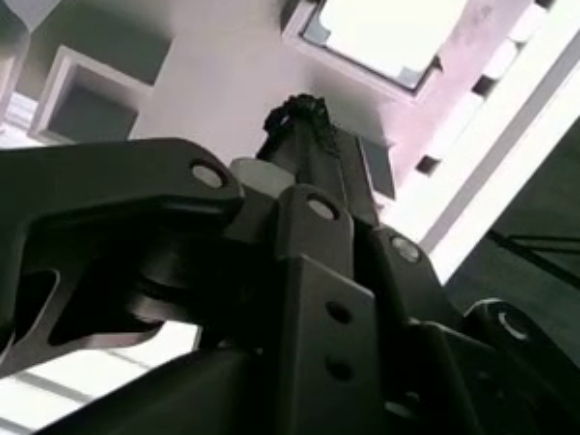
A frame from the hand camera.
point (341,118) or point (360,376) nearer to camera
Point (360,376), by the look of it.
how far is it point (62,10) to point (60,180)
In centimeters, please.
It comes to 19.9 centimetres.
Taking point (60,180) as the closer one, how much farther is point (577,107) (centimeters)?
Point (577,107) sits 20.3 centimetres further back.
